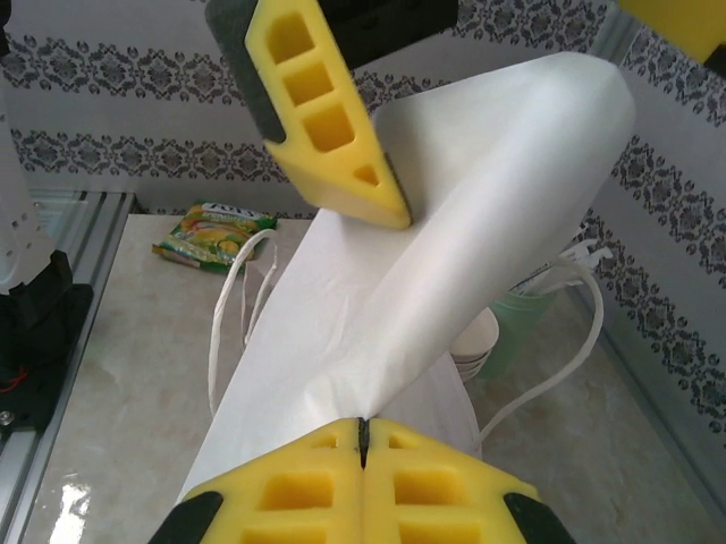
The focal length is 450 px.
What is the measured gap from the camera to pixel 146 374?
513mm

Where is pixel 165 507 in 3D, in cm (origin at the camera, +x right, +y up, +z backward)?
(-18.8, -21.9, -42.0)

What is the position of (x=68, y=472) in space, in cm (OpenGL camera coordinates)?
(-28.5, -18.9, -42.7)

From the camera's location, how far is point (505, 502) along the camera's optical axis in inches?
2.38

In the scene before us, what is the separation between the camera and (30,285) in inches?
16.24

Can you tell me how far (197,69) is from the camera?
0.618 meters

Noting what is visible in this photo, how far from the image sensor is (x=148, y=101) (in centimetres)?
63.6

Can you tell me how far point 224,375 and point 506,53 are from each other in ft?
2.019

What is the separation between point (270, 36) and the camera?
107mm

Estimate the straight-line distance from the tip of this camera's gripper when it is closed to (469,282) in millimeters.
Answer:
42

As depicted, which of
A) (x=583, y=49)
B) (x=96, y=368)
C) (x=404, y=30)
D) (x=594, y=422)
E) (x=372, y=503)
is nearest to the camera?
(x=372, y=503)

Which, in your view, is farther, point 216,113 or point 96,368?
point 216,113

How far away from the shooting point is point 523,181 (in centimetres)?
10.3

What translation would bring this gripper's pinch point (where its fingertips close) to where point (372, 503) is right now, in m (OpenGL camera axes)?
(0.001, 0.004, 0.032)

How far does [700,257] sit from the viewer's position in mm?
562

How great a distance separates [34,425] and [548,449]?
563 mm

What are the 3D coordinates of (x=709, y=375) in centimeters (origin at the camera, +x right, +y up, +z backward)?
(43.2, -12.4, -55.1)

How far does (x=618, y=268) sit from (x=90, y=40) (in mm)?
815

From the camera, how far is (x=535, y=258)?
0.370ft

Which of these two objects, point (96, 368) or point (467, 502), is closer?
point (467, 502)

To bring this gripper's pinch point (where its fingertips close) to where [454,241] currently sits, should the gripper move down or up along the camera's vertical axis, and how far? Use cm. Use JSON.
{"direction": "up", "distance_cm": 4.3}

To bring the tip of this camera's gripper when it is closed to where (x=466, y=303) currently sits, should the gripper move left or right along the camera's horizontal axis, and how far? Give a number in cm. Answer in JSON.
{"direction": "right", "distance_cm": 2.3}

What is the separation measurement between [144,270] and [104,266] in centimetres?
5.3

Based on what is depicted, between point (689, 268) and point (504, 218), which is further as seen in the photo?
point (689, 268)

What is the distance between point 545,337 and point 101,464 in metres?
0.584

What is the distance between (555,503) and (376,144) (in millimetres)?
514

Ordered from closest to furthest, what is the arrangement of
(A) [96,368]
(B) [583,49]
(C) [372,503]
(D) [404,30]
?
(C) [372,503]
(D) [404,30]
(A) [96,368]
(B) [583,49]
